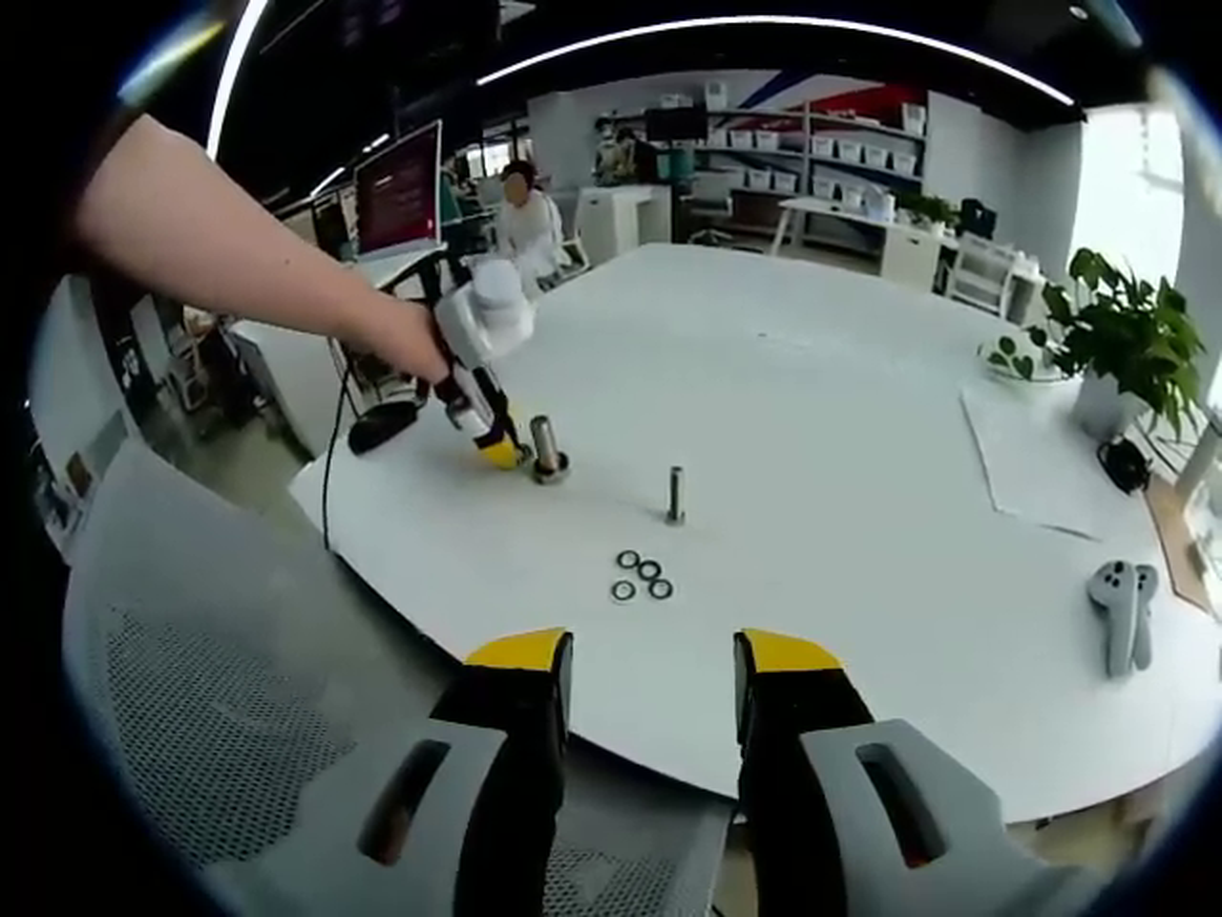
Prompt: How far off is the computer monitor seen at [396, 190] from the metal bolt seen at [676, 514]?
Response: 81.7cm.

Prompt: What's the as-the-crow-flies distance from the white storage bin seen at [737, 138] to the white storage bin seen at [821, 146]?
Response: 114.3cm.

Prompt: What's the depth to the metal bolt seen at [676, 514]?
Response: 34.0cm.

